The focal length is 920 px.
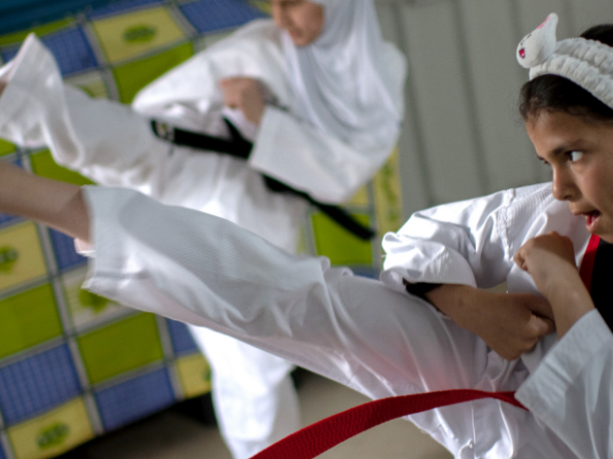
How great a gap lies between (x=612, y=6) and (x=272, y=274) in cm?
377

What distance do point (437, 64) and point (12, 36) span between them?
7.04 ft

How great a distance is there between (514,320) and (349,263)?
1641mm

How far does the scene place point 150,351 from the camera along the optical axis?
2.83 metres

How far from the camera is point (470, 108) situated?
431cm

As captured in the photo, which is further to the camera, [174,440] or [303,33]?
[174,440]

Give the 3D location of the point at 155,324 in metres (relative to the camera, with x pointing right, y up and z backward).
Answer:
(-0.46, -0.29, -2.81)

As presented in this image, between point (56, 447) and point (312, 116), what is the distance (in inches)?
49.0

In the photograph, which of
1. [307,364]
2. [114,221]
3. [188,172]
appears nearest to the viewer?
[114,221]

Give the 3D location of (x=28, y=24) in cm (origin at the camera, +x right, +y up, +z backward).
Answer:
(-81, 60, -264)

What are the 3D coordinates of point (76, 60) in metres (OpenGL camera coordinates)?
(-0.67, 0.49, -2.65)

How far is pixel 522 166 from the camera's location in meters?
4.48

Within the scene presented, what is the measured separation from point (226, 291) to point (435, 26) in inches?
122

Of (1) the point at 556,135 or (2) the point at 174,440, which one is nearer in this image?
(1) the point at 556,135

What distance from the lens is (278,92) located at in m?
2.36

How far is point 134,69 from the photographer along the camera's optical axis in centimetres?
271

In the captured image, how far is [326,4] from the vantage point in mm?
2360

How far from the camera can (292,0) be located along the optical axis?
7.69ft

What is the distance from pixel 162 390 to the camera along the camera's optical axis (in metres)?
2.88

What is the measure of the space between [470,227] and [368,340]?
0.98 ft

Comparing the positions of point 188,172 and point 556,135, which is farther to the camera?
point 188,172

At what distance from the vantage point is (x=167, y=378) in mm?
2876

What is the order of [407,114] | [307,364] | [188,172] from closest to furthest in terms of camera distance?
[307,364]
[188,172]
[407,114]
